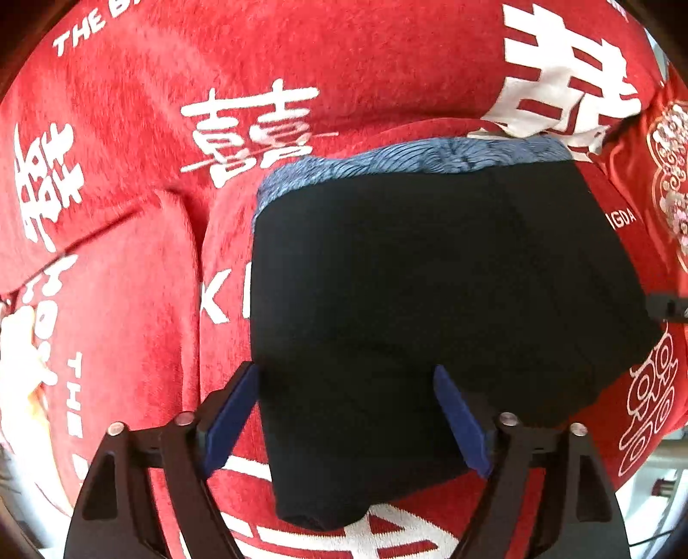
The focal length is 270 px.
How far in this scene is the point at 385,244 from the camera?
125mm

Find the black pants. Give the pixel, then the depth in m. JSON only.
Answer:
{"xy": [430, 301], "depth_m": 0.117}

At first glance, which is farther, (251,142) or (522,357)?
(251,142)

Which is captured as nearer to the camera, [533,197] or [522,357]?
[522,357]

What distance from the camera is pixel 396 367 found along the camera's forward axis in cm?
11.0

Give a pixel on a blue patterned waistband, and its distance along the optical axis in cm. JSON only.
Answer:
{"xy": [408, 161], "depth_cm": 14.2}

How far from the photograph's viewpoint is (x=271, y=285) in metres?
0.129

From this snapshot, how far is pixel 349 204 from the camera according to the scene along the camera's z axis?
0.428 ft

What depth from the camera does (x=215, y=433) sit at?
0.216 feet

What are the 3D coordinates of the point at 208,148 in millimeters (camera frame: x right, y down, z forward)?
(-158, -168, 242)

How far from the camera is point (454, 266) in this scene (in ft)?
0.397

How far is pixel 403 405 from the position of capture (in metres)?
0.104

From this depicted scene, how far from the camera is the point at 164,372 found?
0.636 ft

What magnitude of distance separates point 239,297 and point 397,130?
0.221 meters

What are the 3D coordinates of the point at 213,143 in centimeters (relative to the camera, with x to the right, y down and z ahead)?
(-14.9, -17.0, 23.6)

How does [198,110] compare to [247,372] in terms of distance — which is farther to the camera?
[198,110]

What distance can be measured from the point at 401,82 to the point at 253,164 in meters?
0.200

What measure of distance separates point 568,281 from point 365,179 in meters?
0.131

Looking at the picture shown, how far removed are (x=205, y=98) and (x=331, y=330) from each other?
0.265 metres
